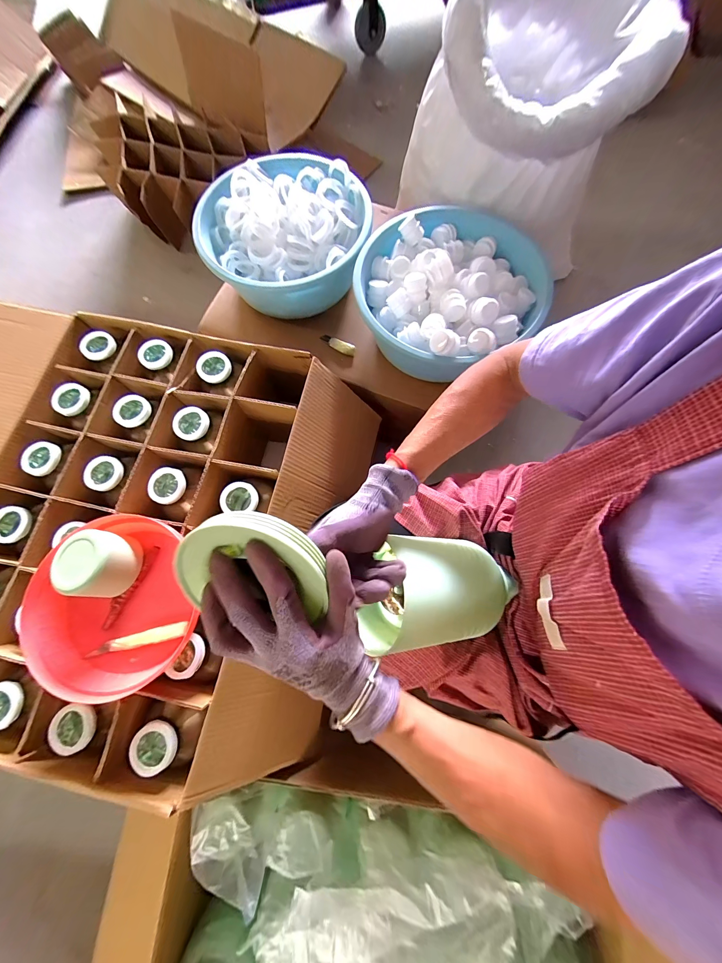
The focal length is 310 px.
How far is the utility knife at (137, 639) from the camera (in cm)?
43.8
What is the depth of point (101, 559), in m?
0.397
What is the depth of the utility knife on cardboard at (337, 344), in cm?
74.0
